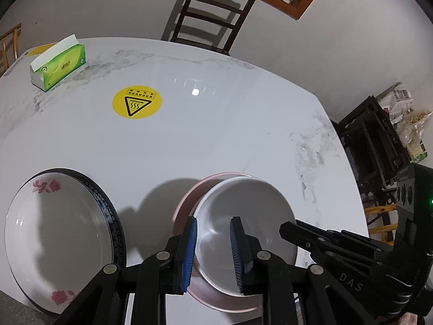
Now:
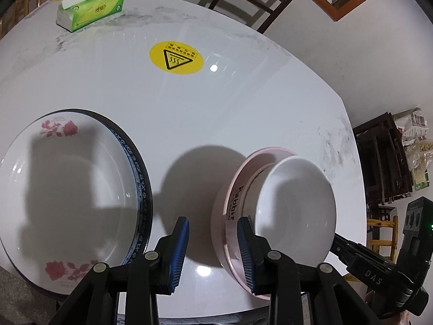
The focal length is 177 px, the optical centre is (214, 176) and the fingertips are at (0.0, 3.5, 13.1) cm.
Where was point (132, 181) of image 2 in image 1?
[104, 221]
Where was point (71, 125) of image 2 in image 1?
[55, 183]
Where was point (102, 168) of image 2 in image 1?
[82, 213]
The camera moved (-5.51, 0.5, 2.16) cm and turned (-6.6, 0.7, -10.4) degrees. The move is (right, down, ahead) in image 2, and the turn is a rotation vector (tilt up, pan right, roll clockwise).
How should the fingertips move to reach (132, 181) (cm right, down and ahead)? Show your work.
Match in image 1: (104, 221)
Lens distortion: too large to triangulate
Depth by eye ≈ 15.1 cm
Right of the camera ≈ -7.5 cm
Down from the camera ≈ 0.4 cm
Offset = (right, down, depth) − fingertips = (-7.5, 0.4, 15.1) − (0.0, 3.5, 13.1) = (-7.5, -3.1, 2.0) cm
Between the fingers? no
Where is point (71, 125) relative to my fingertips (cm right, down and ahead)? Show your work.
Match in image 1: (55, 183)
Lens distortion: too large to triangulate
Depth by eye ≈ 13.0 cm
Right of the camera ≈ -14.4 cm
Down from the camera ≈ -5.1 cm
Offset = (right, down, depth) − fingertips = (-14.4, -5.1, 13.0) − (0.0, 3.5, 13.1) = (-14.4, -8.6, -0.1) cm
Between the fingers? no
